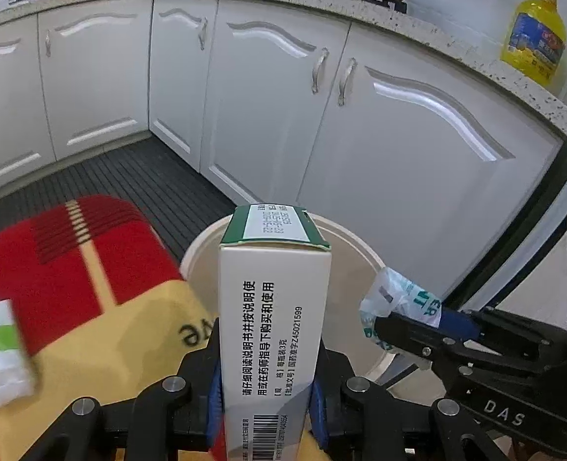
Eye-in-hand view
Length of the straight line joining the spot at pixel (67,192) and the spot at pixel (255,96), in centimetres? Just the number.
=> 81.9
The spot at pixel (34,334) vs the spot at pixel (255,96): is the first one farther from the camera? Reply YES or NO.
=> NO.
Let me know the depth of the spot at pixel (67,192). (Unit: centimetres) Just the number.
=> 95.9
please estimate depth for the spot at pixel (64,173)
(Unit: centimetres) Just the number.
=> 102.8
How far back from the lens is the spot at pixel (329,62), in centimetres? Just the number.
=> 56.2
